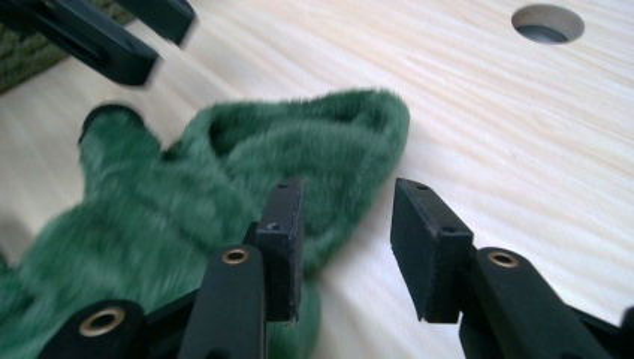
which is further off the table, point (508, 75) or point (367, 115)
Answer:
point (367, 115)
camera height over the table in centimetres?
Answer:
roughly 16.9 centimetres
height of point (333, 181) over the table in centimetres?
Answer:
roughly 2.1 centimetres
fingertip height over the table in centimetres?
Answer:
roughly 6.8 centimetres
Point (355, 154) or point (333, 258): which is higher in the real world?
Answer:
point (355, 154)
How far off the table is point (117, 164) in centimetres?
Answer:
roughly 3.9 centimetres
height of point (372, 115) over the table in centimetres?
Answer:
roughly 2.9 centimetres
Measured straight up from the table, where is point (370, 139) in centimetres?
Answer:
roughly 3.3 centimetres
